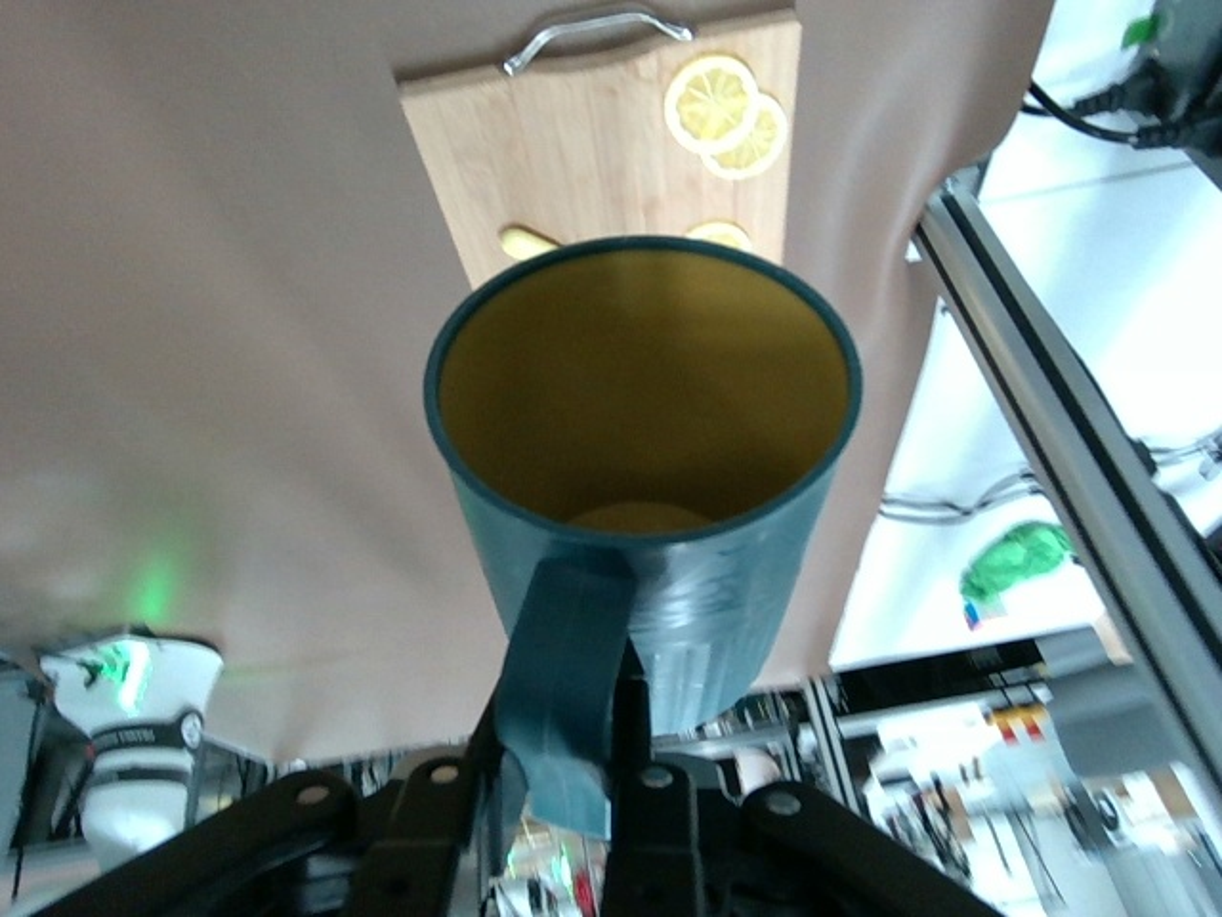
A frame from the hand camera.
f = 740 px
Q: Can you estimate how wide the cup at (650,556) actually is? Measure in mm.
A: 66 mm
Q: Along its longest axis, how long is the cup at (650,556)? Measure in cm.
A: 11.1 cm
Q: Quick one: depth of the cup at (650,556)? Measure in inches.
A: 4.6 in
